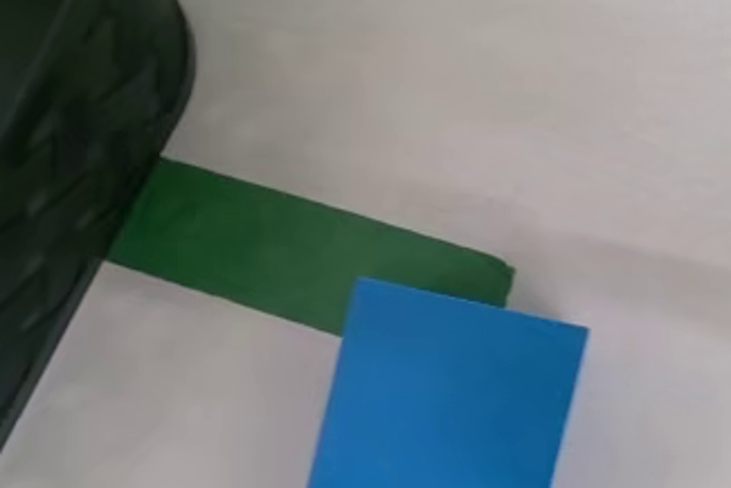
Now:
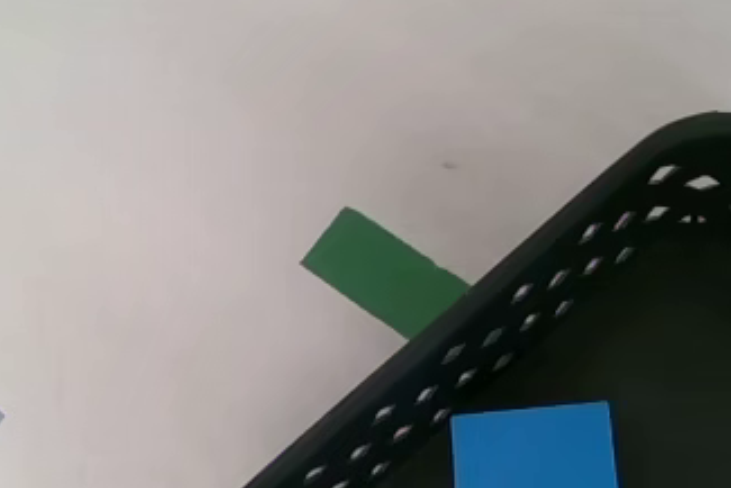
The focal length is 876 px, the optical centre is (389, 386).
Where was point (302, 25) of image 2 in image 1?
out of view
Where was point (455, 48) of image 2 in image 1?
out of view
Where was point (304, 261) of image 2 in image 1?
out of view
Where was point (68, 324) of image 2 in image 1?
out of view
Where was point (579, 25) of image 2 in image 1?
out of view
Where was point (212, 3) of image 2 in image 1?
out of view
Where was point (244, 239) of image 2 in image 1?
out of view
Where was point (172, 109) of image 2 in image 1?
out of view
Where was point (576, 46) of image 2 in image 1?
out of view
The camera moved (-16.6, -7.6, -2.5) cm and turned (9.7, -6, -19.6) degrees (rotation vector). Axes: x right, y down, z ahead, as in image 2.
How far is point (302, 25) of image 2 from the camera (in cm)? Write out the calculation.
Match in image 1: out of view, so can't triangulate
Depth by eye ≈ 30.7 cm
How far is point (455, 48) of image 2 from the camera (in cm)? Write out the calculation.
Match in image 1: out of view, so can't triangulate
Depth by eye ≈ 29.3 cm
